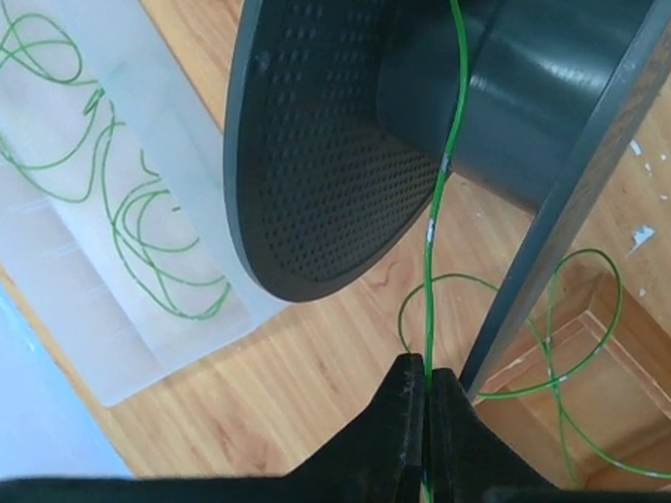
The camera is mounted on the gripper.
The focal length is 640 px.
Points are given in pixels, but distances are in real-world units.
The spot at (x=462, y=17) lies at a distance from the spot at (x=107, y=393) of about 0.386 meters.
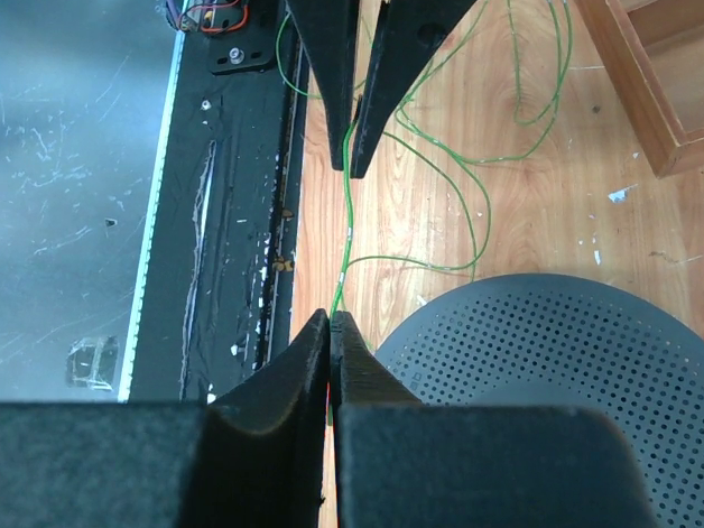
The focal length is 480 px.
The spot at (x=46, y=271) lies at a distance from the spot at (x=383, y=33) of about 0.458 meters.
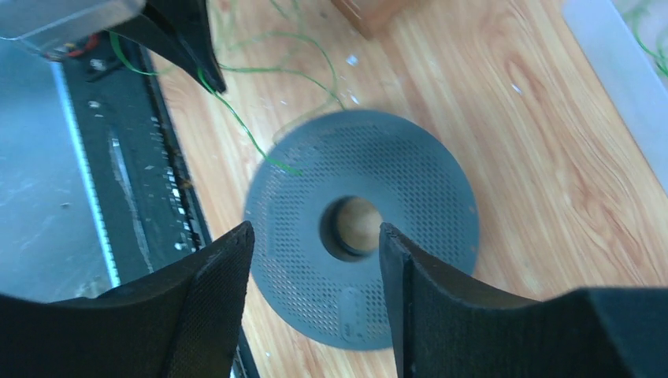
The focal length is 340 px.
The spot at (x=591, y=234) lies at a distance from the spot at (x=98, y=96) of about 0.574 meters.
